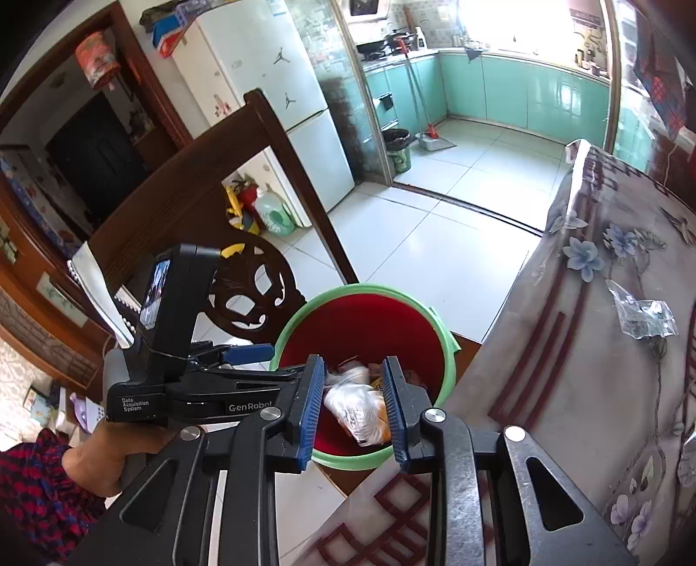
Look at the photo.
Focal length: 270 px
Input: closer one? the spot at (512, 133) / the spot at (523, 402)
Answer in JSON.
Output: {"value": "spot at (523, 402)"}
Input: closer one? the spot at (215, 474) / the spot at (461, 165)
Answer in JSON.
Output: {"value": "spot at (215, 474)"}
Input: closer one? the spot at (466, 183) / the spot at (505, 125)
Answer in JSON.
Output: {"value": "spot at (466, 183)"}
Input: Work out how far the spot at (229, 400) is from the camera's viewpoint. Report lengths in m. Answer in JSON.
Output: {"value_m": 0.13}
